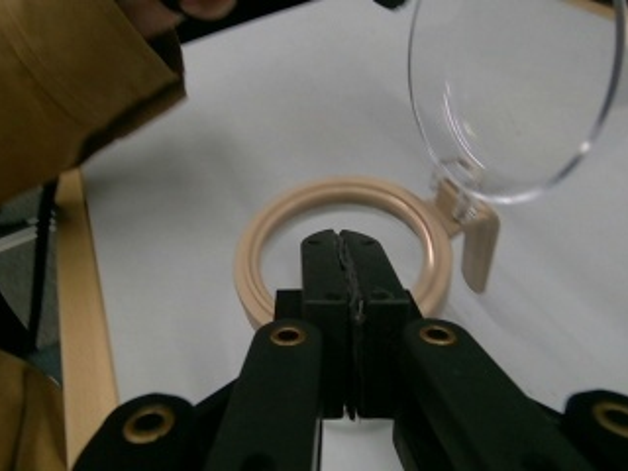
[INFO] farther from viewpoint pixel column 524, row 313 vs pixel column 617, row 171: pixel column 617, row 171
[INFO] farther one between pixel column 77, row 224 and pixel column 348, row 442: pixel column 77, row 224
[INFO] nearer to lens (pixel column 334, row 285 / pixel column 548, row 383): pixel column 334, row 285
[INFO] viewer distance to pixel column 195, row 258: 11 inches
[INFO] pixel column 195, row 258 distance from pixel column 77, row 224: 4 inches
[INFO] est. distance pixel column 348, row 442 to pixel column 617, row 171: 10 inches
